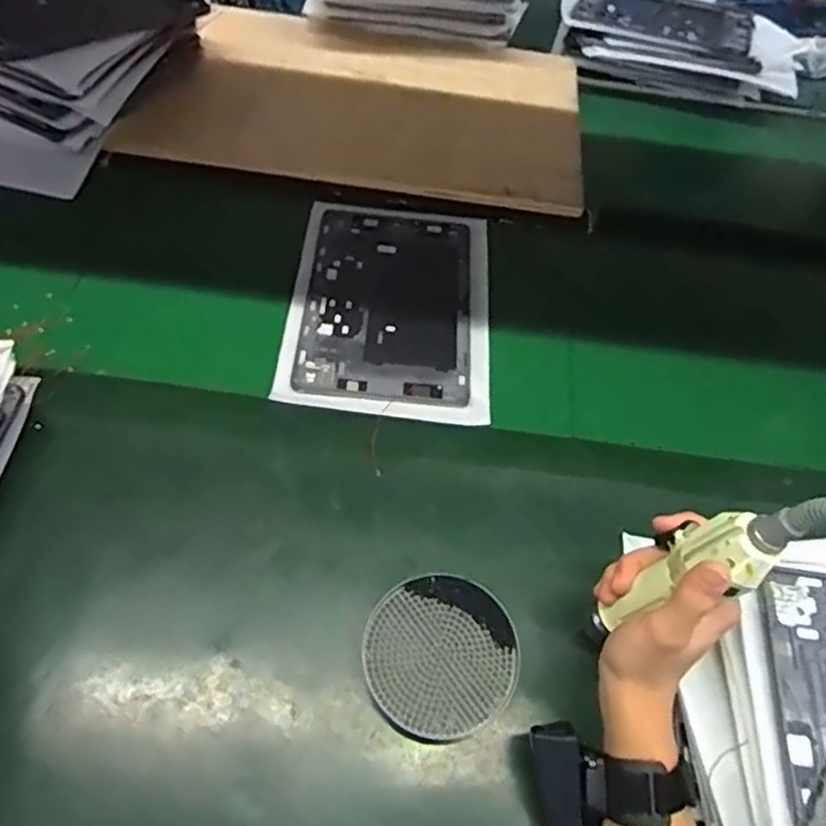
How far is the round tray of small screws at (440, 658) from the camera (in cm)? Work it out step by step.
Endpoints: (440, 573), (440, 743)
True size ≈ 12.8 cm
Size in the image = 743 − 573 = 170 px
Focal length ≈ 660 px
Distance = focal length × true size / size in the image = 660 × 12.8 / 170 = 49.7 cm
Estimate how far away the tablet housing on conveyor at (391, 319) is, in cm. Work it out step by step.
Endpoints: (377, 213), (377, 399)
True size ≈ 19.3 cm
Size in the image = 399 − 213 = 186 px
Distance = focal length × true size / size in the image = 660 × 19.3 / 186 = 68.5 cm
